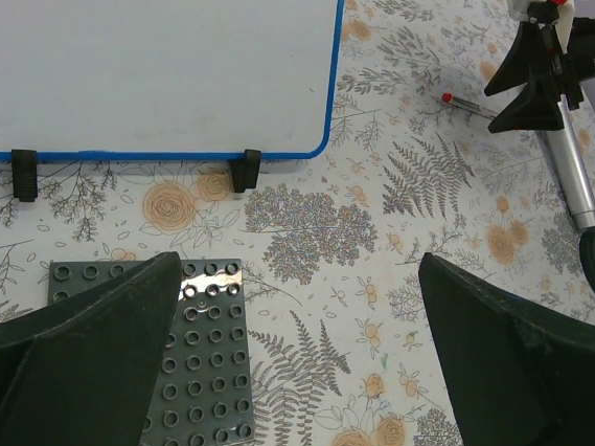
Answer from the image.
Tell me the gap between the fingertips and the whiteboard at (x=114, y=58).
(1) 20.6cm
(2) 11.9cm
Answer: 1
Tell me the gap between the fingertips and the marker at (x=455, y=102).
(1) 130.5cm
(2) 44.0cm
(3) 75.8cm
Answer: 2
